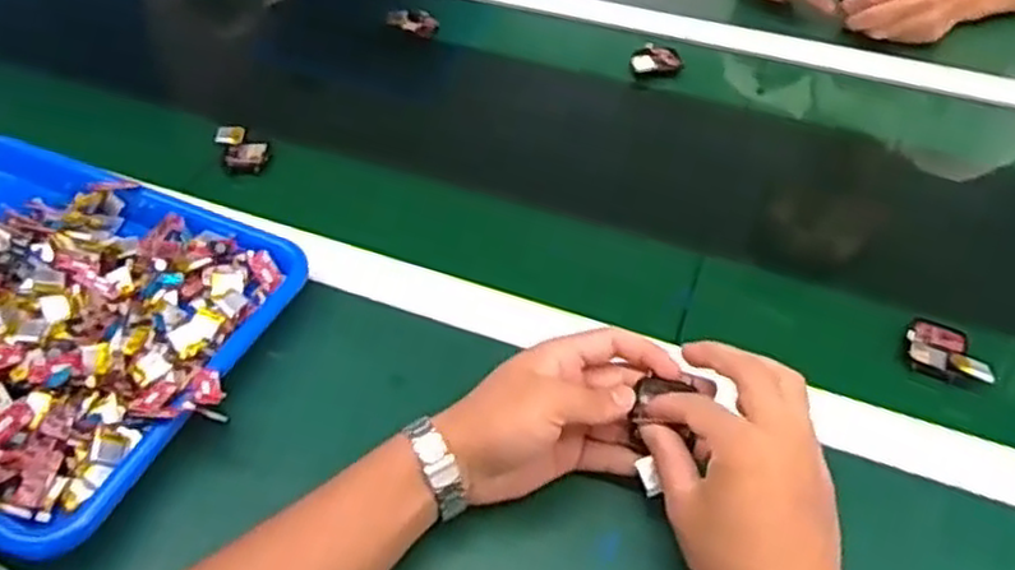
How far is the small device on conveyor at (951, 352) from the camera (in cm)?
57.3
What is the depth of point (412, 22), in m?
0.890
